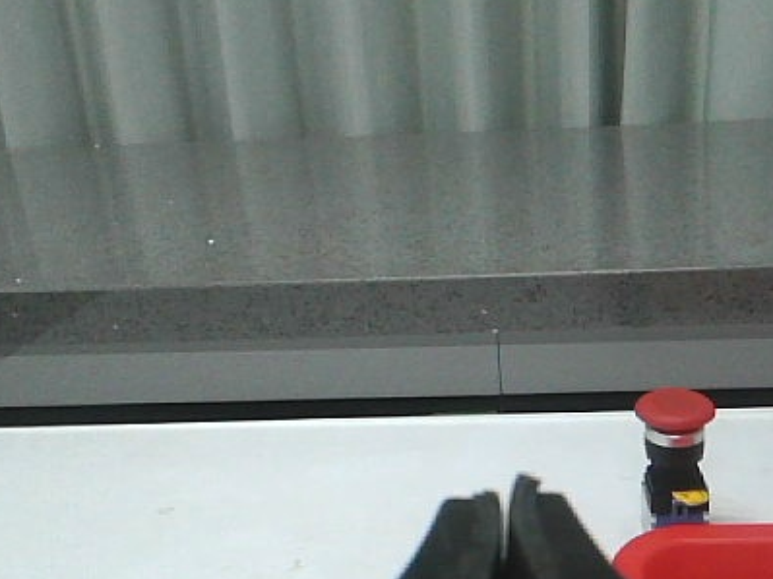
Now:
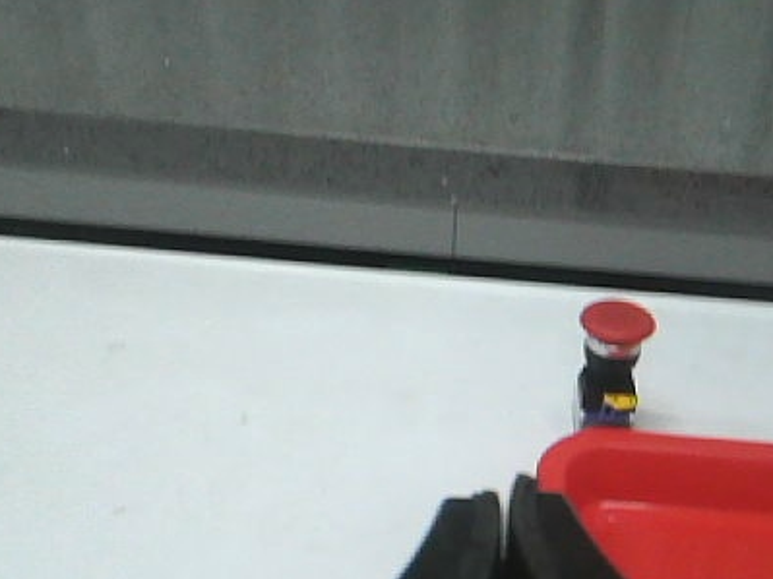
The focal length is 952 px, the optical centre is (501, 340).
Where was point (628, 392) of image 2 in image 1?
[698, 487]
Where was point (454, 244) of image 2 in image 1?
[501, 381]
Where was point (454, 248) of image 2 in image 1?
[502, 385]
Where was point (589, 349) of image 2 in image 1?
[650, 442]
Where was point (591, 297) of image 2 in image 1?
hidden
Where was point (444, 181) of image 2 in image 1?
[484, 312]
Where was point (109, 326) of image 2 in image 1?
[159, 489]
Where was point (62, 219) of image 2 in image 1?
[114, 398]
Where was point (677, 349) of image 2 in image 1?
[746, 454]
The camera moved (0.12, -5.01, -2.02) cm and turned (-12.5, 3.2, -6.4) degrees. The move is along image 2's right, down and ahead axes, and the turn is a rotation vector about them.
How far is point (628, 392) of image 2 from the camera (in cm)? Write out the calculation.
Match in image 1: (698, 487)
Lens distortion: small
Corrected for the turn = (698, 487) rotated by (12.5, -3.2, 6.4) degrees = (635, 296)
Disparity in y = 296 - 392 = -96 px
Pixels from centre = 296 - 340 = -44 px
Depth = (focal length * move down - pixels from centre * move ahead) / disparity = (952 * (-5.01) - (-44) * (-2.02)) / (-96) = (-4769.52 - 88.88) / (-96) = -4858.4 / (-96) = 50.6 cm
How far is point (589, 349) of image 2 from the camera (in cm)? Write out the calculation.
Match in image 1: (650, 442)
Lens distortion: small
Corrected for the turn = (650, 442) rotated by (12.5, -3.2, 6.4) degrees = (595, 247)
Disparity in y = 247 - 349 = -102 px
Pixels from centre = 247 - 340 = -93 px
Depth = (focal length * move down - pixels from centre * move ahead) / disparity = (952 * (-5.01) - (-93) * (-2.02)) / (-102) = (-4769.52 - 187.86) / (-102) = -4957.38 / (-102) = 48.6 cm
